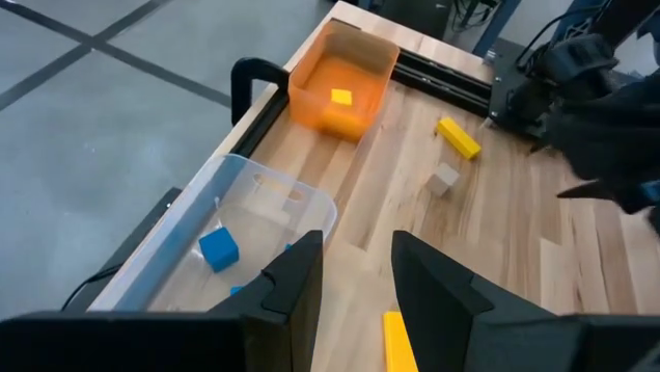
the yellow cube at pixel (342,97) depth	49.4 cm.
distance from the yellow cube at pixel (342,97) to the spot at pixel (263,127)	12.6 cm.
measured distance the spot at pixel (272,302) to the spot at pixel (228,37)	219.9 cm.
further back: the spot at pixel (527,129) or the spot at pixel (263,127)	The spot at pixel (527,129).
the spot at pixel (228,37) z distance from camera	198.3 cm.
3D dist the spot at pixel (98,118) to the spot at pixel (222,71)	64.4 cm.
lens-to-spot at pixel (82,37) distance	175.4 cm.
